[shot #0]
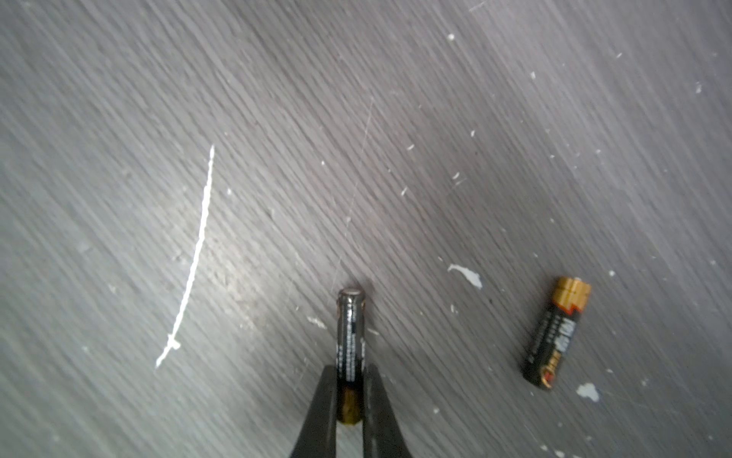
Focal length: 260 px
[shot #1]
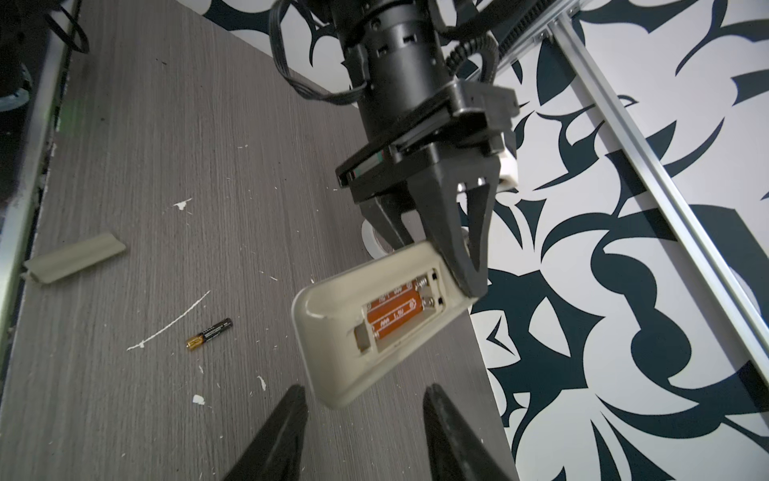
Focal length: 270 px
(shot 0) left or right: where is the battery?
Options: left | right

right

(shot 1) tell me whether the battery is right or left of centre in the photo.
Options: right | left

left

